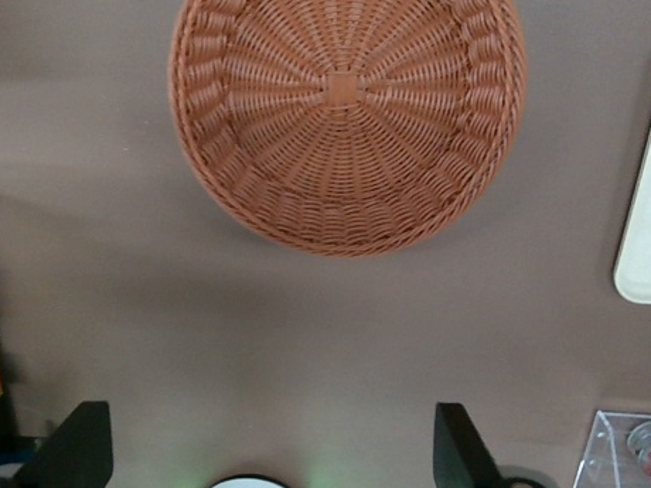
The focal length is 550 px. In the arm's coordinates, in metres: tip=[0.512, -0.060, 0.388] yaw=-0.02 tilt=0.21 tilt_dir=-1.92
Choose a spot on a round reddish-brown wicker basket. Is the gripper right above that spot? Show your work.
Round reddish-brown wicker basket: pixel (347, 61)
Where the gripper would land: (330, 146)
Gap right in the picture ≈ 0.015 m
Gap up in the picture ≈ 0.077 m
Picture right, in the arm's axes = (cos(yaw), sin(yaw)) = (cos(-0.02), sin(-0.02)) = (1.000, -0.020)
Picture up, in the arm's axes = (-sin(yaw), cos(yaw)) = (0.020, 1.000)
Move = gap right * picture right + gap up * picture up = 0.015 * (1.000, -0.020) + 0.077 * (0.020, 1.000) = (0.017, 0.077) m
Goal = tip + move = (0.512, -0.060) + (0.017, 0.077) = (0.529, 0.017) m
Distance to move = sqrt(0.017^2 + 0.077^2) = 0.079 m
Lined up (within 0.02 m)? 0.079 >= 0.02, so no
